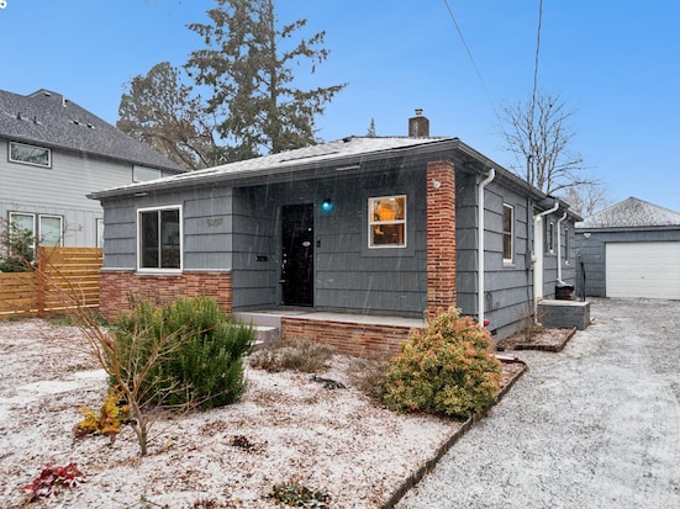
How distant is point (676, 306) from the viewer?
13.5 meters

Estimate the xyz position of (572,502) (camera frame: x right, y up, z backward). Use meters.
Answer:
(1.42, -1.51, -2.76)

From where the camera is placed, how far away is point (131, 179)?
57.3 feet

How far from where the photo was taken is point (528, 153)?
22.1 metres

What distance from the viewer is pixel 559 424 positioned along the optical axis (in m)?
4.08

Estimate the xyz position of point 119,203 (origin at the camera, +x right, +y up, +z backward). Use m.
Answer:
(-4.83, 1.11, -10.02)

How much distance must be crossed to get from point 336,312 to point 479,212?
300 cm

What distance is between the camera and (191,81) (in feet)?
74.6

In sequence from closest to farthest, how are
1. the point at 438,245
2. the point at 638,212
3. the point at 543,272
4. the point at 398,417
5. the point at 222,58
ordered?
the point at 398,417
the point at 438,245
the point at 543,272
the point at 638,212
the point at 222,58

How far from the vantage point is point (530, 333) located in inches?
327

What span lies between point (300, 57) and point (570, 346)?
63.0 feet

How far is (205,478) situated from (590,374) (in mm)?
5114

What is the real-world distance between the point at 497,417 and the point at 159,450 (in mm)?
2952

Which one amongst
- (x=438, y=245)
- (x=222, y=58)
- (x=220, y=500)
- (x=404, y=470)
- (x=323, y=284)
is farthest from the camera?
(x=222, y=58)

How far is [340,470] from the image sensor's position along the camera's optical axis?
117 inches

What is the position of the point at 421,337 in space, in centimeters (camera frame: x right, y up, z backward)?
(82, -83, -457)

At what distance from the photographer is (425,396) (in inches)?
163

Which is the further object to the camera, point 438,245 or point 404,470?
point 438,245

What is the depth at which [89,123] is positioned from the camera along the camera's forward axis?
58.9ft

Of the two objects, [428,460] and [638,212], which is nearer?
[428,460]

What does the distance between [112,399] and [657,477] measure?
13.0 feet

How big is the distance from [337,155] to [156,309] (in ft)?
12.5

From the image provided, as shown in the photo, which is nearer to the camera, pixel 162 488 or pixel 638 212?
pixel 162 488
